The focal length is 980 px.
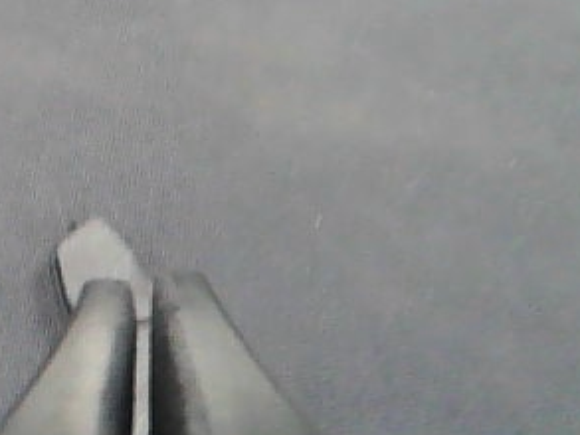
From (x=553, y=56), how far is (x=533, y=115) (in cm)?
4.8

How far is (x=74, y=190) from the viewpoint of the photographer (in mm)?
408

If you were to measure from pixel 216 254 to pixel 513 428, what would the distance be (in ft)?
0.425

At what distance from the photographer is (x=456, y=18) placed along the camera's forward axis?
0.530m

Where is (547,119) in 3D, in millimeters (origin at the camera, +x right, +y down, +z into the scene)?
(124, -49, 503)

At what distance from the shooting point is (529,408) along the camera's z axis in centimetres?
41.0

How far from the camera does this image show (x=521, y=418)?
1.335 ft

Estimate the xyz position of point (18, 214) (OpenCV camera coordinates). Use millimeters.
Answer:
(-111, 0, 395)

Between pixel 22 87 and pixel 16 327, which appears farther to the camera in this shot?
pixel 22 87

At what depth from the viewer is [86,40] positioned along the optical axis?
45.7cm

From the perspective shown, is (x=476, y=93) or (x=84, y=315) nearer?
(x=84, y=315)

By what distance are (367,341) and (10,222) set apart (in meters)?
0.150

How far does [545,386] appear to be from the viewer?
418 millimetres

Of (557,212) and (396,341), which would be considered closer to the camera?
(396,341)

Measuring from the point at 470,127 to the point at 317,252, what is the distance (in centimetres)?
11.3

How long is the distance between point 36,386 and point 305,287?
327mm

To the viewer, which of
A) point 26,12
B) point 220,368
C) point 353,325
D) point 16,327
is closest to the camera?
point 220,368

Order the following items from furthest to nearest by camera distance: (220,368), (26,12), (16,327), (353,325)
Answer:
(26,12) → (353,325) → (16,327) → (220,368)

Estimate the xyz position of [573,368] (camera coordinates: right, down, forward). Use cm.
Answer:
(11.1, 5.9, 42.5)

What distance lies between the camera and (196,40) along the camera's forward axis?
0.475 metres

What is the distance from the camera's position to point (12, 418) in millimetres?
82

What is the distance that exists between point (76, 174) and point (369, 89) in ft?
0.509

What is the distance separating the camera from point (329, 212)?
0.437 metres
